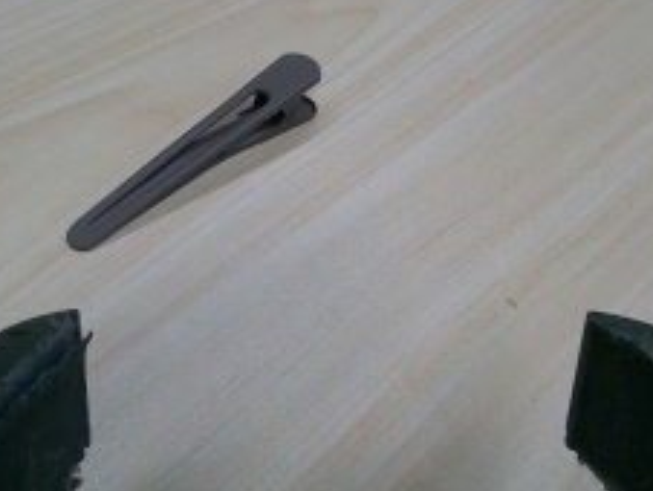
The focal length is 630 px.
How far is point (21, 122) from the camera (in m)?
0.170
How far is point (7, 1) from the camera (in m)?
0.197
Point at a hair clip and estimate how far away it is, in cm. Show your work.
Location: (197, 145)
Opposite edges: (92, 250), (320, 68)
Span in the image = sqrt((320 - 92)**2 + (250 - 68)**2) = 292 px
Physical span ~ 7.6 cm
Depth = focal length * physical span / span in the image = 630 * 7.6 / 292 = 16.4 cm
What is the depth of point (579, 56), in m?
0.200
